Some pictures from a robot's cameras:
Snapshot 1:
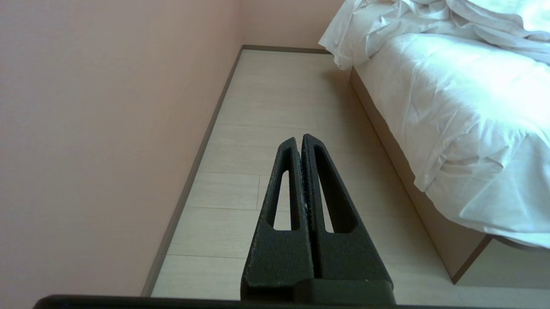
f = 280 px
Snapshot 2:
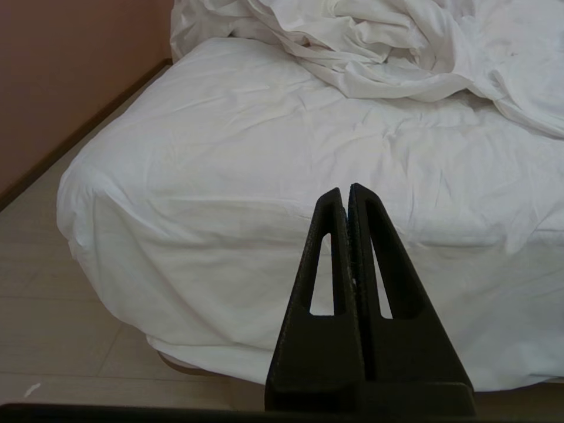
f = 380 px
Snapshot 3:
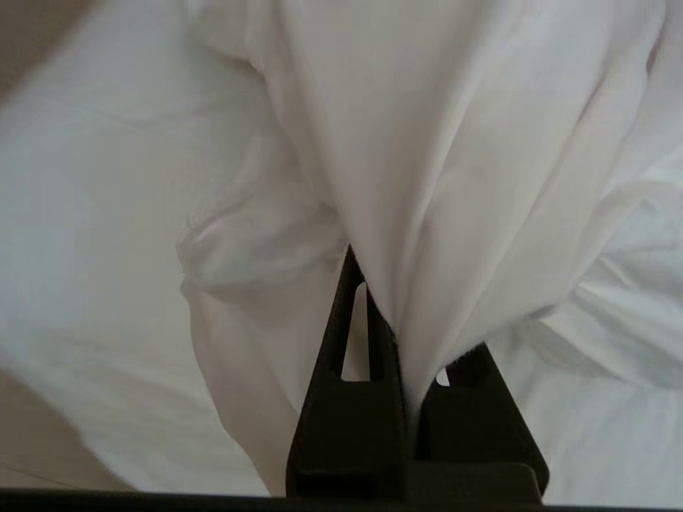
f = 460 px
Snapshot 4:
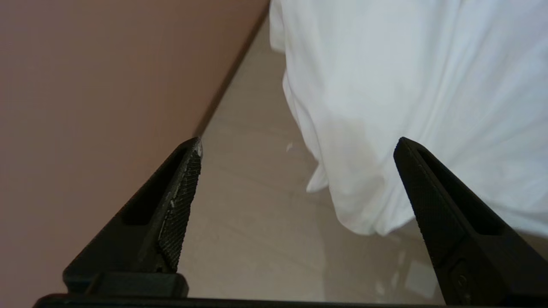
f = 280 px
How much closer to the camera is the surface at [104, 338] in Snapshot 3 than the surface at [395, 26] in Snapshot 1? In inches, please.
26.4

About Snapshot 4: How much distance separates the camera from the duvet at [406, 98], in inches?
11.2

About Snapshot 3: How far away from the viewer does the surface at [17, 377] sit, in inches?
10.8

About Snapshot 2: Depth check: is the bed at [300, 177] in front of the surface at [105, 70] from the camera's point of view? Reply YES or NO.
YES

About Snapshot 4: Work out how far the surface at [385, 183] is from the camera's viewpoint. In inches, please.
11.6

